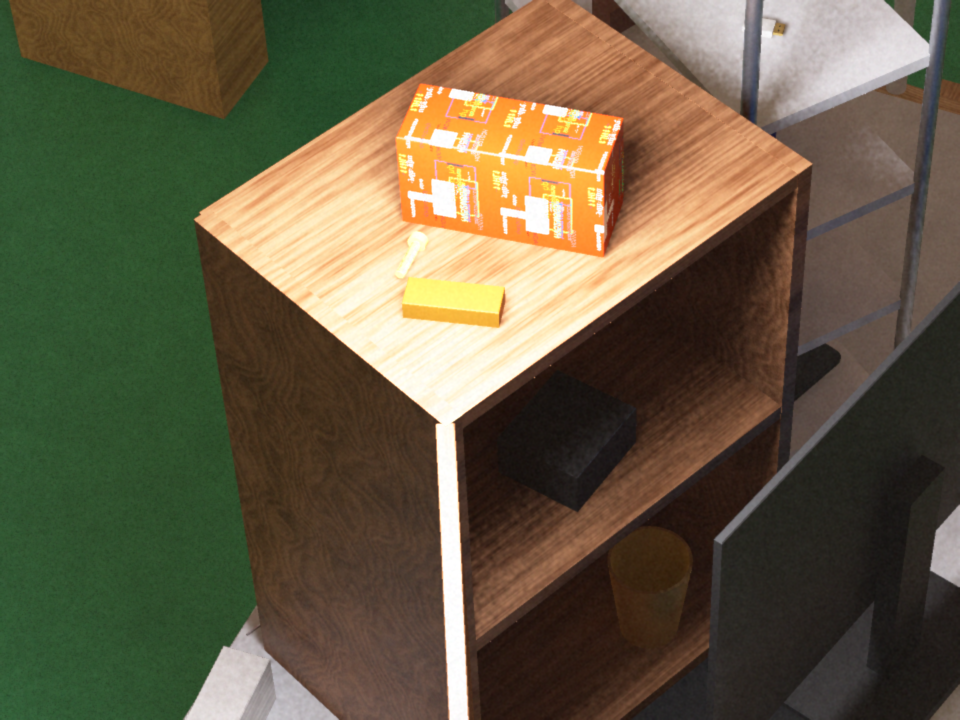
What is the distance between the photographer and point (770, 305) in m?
2.373

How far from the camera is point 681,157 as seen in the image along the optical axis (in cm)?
224.8

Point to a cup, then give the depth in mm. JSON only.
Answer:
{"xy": [650, 584], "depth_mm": 2654}

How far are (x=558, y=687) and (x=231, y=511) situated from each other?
133.0 centimetres

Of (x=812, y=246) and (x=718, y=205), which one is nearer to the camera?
(x=718, y=205)

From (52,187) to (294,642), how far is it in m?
1.880

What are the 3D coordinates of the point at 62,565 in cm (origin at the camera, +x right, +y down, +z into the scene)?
(-58.9, 29.0, 381.2)

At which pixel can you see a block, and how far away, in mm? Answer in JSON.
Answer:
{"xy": [453, 302], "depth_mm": 2123}

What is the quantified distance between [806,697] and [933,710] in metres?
0.121

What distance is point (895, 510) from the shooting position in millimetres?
2429

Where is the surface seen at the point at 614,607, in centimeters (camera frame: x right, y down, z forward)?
(13.3, 24.5, 267.2)

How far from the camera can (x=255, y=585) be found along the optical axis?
2590mm

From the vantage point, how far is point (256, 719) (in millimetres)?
2588

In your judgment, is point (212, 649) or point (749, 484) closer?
point (749, 484)

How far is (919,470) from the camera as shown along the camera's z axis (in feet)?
7.988

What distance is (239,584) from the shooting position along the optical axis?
377.8cm

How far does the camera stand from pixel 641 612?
258.1cm

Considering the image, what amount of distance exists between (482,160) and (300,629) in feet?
2.034

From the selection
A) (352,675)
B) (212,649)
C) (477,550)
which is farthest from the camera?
(212,649)
